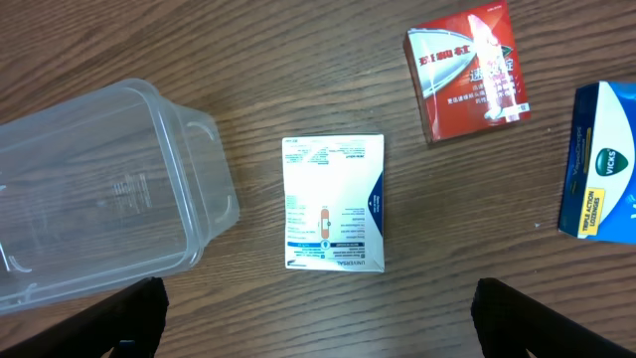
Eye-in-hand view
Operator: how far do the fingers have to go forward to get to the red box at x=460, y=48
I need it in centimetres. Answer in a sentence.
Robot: Ignoring sideways offset, the red box at x=460, y=48 is ahead of the fingertips along the gripper's pointing direction by 18.3cm.
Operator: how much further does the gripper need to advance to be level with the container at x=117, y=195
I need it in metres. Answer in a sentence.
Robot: Moving straight along its axis, the tool tip reaches the level of the container at x=117, y=195 after 0.221m.
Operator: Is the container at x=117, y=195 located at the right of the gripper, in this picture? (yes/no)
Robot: No.
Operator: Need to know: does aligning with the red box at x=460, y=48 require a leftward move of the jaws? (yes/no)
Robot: No.
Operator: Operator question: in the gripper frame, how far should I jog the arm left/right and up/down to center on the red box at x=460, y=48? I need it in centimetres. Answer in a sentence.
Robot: In the gripper frame, pointing the fingers straight at the red box at x=460, y=48 calls for a shift of 10.6cm right and 6.0cm up.
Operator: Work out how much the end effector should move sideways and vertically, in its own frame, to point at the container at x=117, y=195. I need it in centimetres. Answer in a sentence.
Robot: To center the container at x=117, y=195 on the tool axis, the gripper moves 20.6cm left and 8.4cm down.
